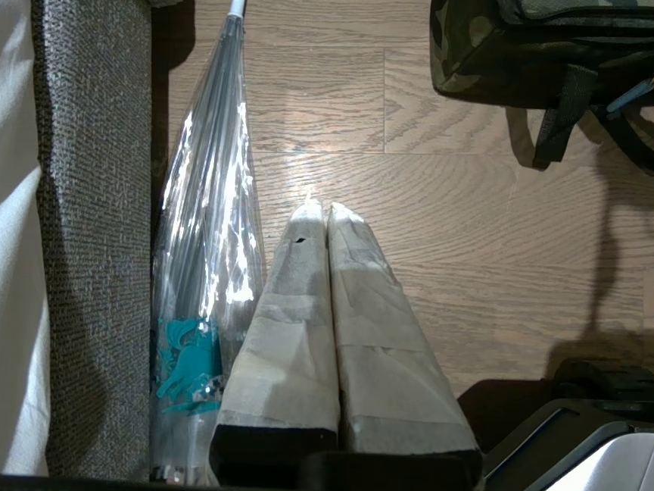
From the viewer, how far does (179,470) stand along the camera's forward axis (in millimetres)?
498

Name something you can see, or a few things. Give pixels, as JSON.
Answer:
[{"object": "clear folded umbrella", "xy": [212, 214]}]

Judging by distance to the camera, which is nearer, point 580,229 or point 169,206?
point 169,206

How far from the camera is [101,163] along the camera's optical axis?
13.01 inches

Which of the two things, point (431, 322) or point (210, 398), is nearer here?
point (210, 398)

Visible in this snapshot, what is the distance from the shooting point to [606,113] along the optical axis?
1.969ft

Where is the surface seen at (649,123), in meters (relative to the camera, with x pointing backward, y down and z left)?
(-0.633, -0.148, -0.388)

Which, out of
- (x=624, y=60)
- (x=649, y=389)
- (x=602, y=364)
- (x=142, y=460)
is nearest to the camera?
(x=142, y=460)

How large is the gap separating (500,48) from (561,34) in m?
0.05

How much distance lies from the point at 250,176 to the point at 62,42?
0.977ft

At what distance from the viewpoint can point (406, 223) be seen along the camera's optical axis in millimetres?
602

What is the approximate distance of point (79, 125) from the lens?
29.4cm

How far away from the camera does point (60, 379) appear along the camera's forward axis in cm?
27.4

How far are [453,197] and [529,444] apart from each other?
0.969 ft

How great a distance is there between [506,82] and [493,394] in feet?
1.18

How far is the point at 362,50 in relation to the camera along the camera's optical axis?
60.5 cm

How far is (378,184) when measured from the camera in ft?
1.97

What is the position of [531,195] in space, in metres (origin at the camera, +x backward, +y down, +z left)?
(-0.617, -0.060, -0.243)
